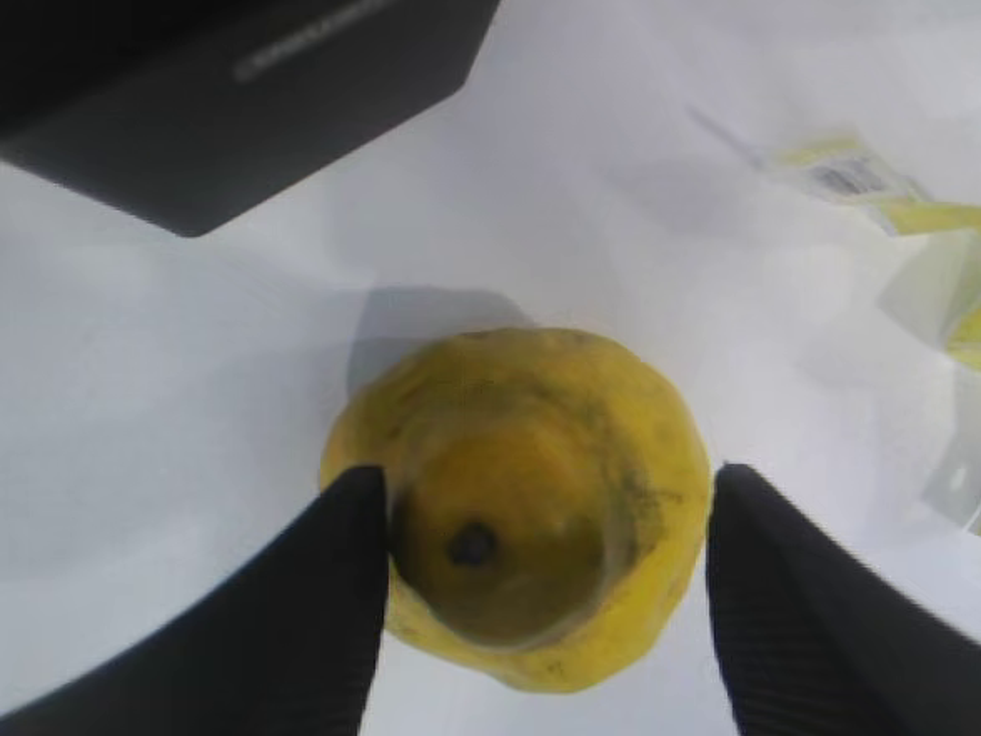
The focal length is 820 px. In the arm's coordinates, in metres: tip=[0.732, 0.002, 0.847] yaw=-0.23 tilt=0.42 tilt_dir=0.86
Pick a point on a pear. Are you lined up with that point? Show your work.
Pear: pixel (533, 568)
Going straight down, the gripper lands at: (550, 523)
Gap right in the image ≈ -0.006 m
Gap up in the image ≈ -0.001 m
Image right, in the arm's axes = (cos(yaw), sin(yaw)) = (cos(-0.23), sin(-0.23)) = (0.974, -0.228)
Image up, in the arm's axes = (-sin(yaw), cos(yaw)) = (0.228, 0.974)
Move = gap right × image right + gap up × image up = -0.006 × (0.974, -0.228) + (-0.001) × (0.228, 0.974) = (-0.006, 0.000) m
New position = tip + move = (0.732, 0.002) + (-0.006, 0.000) = (0.726, 0.002) m
Length of the move = √((-0.006)² + 0.000²) = 0.006 m
Lined up (within 0.02 m)? 0.006 < 0.02, so yes
